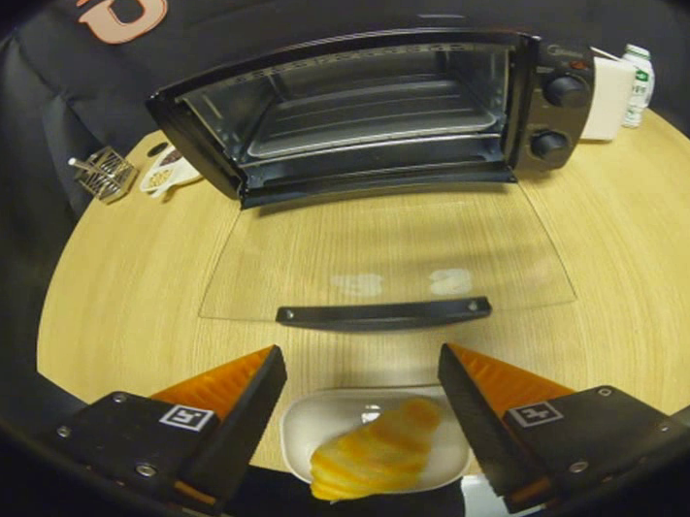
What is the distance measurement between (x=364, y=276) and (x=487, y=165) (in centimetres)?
18.0

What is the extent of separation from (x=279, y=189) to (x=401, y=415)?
0.937 ft

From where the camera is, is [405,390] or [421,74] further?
[421,74]

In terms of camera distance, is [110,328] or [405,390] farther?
[110,328]

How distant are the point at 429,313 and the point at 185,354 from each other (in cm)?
24.6

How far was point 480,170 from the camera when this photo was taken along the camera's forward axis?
28.9 cm

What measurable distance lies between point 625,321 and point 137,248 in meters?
0.604

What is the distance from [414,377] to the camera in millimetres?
231

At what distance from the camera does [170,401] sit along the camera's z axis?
9.2 centimetres

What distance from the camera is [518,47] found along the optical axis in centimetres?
15.7

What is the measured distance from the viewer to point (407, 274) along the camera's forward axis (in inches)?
11.11

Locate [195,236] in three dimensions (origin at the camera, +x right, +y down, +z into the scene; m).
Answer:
(-0.197, -0.032, 0.385)

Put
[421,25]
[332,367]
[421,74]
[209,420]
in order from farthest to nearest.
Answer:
[421,74], [332,367], [421,25], [209,420]

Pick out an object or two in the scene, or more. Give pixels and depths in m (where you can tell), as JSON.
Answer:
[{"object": "pastry", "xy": [377, 460]}, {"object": "counter", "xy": [654, 251]}, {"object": "door handle", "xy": [382, 313], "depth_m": 0.216}, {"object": "toaster oven", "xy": [373, 115]}, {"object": "bottle", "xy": [639, 81]}, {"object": "white dish", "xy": [305, 436], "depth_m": 0.216}]

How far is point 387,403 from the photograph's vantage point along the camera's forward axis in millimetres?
219

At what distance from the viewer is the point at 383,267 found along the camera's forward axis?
11.50 inches

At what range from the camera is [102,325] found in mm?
336

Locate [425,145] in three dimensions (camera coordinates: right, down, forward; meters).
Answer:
(0.079, -0.128, 0.290)
